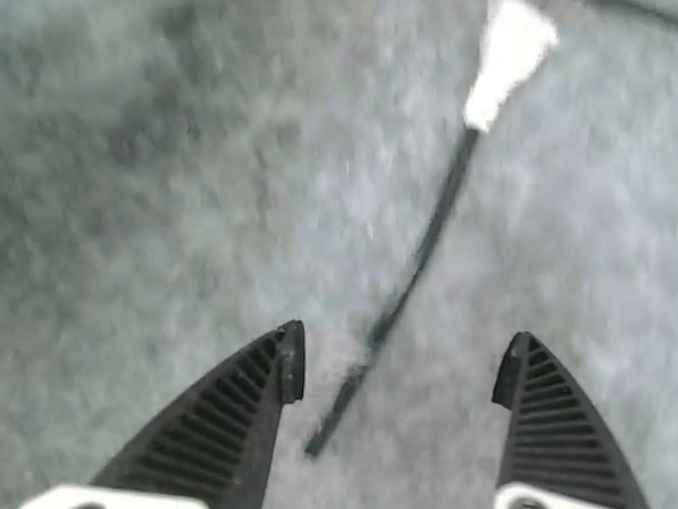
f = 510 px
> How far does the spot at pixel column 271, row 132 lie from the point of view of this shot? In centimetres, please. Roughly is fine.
approximately 17 centimetres
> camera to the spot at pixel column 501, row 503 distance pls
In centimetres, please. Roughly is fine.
approximately 7 centimetres
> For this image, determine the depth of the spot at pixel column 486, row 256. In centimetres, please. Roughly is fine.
approximately 18 centimetres
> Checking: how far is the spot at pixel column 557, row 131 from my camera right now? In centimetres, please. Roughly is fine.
approximately 18 centimetres
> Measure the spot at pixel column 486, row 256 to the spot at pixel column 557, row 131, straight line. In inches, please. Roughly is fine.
approximately 2 inches
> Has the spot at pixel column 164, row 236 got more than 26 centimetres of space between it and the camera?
no
